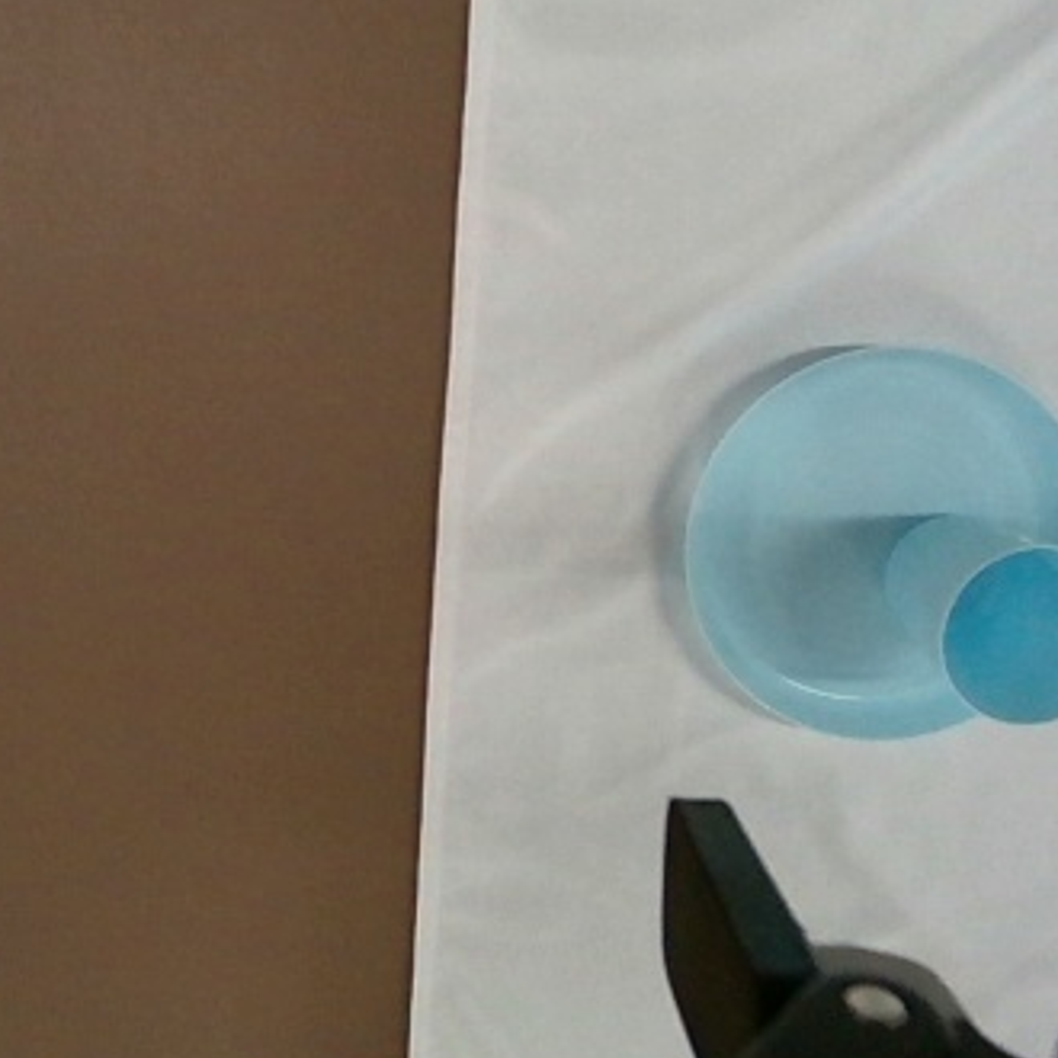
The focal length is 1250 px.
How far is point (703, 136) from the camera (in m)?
0.550
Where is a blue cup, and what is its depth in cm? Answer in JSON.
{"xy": [1033, 629], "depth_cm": 51.6}
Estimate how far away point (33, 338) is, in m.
0.573
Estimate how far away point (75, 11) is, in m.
0.550
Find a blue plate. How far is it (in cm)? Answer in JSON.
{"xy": [812, 549], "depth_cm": 57.3}
